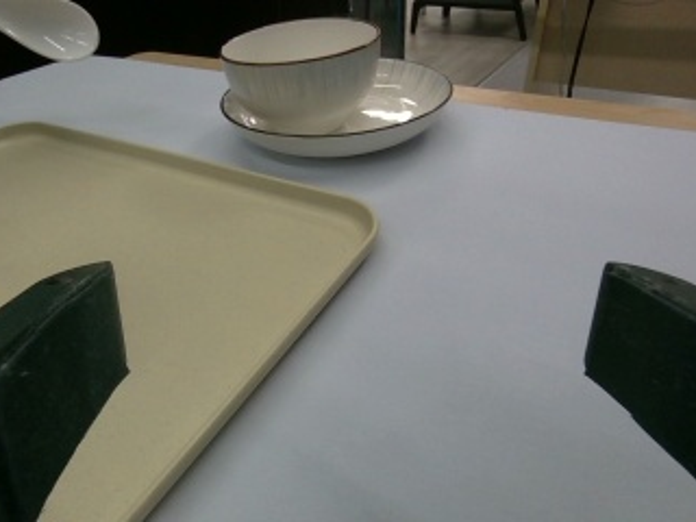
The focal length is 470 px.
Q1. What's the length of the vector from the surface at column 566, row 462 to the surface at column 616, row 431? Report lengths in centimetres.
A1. 2.3

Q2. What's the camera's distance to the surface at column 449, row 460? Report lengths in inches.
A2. 6.4

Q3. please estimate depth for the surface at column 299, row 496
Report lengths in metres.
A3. 0.155

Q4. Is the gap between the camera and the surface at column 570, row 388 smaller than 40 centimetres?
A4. yes

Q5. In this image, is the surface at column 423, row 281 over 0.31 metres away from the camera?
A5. no

